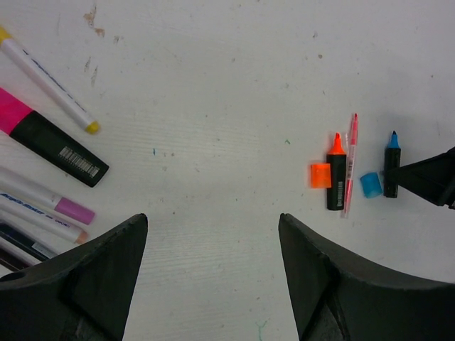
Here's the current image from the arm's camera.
Q: Can I get the width of the blue pen cap located at <370, 181>?
a) 5.9 cm
b) 28.5 cm
c) 2.7 cm
d) 13.0 cm
A: c) 2.7 cm
Q: What's the camera's distance to the orange cap located at <320, 180>?
a) 34.7 cm
b) 54.8 cm
A: a) 34.7 cm
